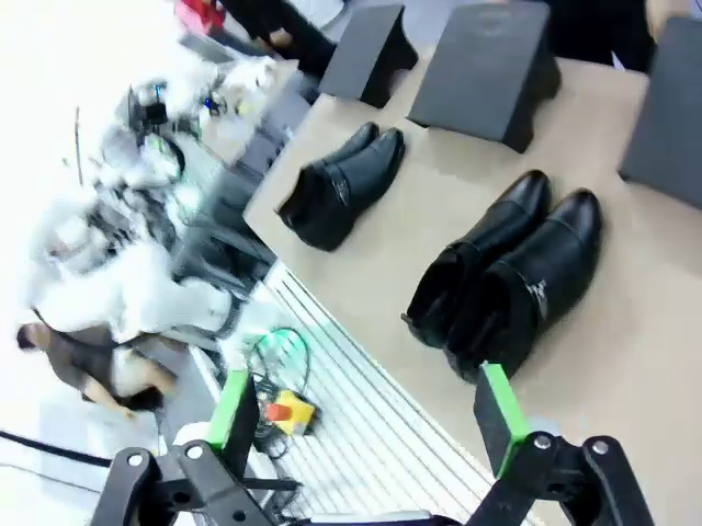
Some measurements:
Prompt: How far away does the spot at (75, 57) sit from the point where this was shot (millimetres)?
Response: The depth is 3167 millimetres.

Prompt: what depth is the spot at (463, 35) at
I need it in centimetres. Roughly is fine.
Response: Its depth is about 58 centimetres.

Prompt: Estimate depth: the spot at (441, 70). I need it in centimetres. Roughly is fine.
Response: Looks like 61 centimetres.

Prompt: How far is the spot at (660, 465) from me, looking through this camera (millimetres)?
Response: About 277 millimetres from the camera.

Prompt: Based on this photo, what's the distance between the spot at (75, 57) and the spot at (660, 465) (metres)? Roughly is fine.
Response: Close to 5.13 metres.

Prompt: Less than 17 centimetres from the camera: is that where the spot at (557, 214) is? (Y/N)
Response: N

